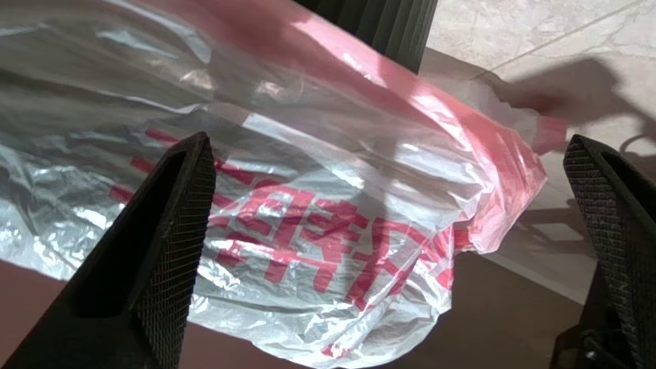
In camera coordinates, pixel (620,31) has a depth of 36.6 cm.
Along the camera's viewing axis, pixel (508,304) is 103.5 cm out.
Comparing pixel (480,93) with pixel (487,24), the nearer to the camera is pixel (487,24).
